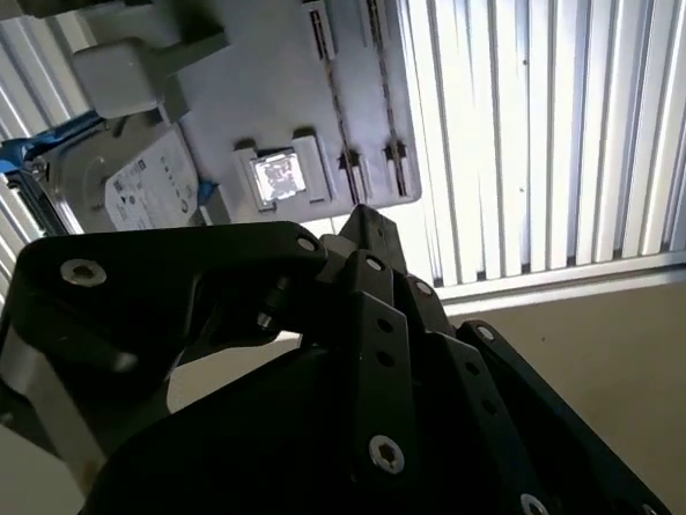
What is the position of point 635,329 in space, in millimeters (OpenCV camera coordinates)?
(291, 71, 447)

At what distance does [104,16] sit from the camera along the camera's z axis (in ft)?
0.999

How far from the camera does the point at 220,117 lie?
338mm

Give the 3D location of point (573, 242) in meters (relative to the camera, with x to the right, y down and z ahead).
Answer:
(0.204, -0.013, 0.400)

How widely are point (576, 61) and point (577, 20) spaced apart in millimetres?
27

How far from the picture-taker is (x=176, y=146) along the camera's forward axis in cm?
32.9

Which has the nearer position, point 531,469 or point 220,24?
point 531,469

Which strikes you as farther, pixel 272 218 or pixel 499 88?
pixel 272 218

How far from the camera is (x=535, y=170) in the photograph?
36.0 cm

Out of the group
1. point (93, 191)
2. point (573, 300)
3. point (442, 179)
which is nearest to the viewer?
point (93, 191)

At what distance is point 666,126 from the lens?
33.6 cm

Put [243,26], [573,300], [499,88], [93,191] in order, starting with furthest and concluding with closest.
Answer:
1. [573,300]
2. [499,88]
3. [243,26]
4. [93,191]

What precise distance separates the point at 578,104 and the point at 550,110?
0.020 m

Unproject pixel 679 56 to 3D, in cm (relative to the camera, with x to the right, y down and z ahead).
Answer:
(23.4, -14.0, 30.9)

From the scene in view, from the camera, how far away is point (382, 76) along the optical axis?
0.318 meters

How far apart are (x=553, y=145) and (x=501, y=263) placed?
112 millimetres

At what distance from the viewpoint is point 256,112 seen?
13.20 inches

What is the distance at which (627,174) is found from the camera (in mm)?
358

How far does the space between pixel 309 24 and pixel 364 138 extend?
89mm

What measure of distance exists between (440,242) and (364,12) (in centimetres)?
19.6

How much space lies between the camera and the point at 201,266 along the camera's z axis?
8.9 centimetres

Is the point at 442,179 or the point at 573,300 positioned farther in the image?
the point at 573,300

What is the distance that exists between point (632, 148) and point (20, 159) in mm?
395
